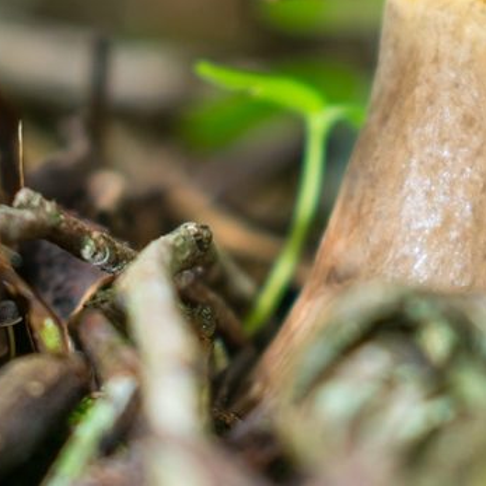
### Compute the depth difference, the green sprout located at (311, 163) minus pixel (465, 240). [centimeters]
3.9 cm

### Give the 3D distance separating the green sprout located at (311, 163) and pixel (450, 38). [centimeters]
4.0 cm

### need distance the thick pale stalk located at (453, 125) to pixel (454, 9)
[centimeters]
1.9 cm

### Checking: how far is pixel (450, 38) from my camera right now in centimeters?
25.1 cm

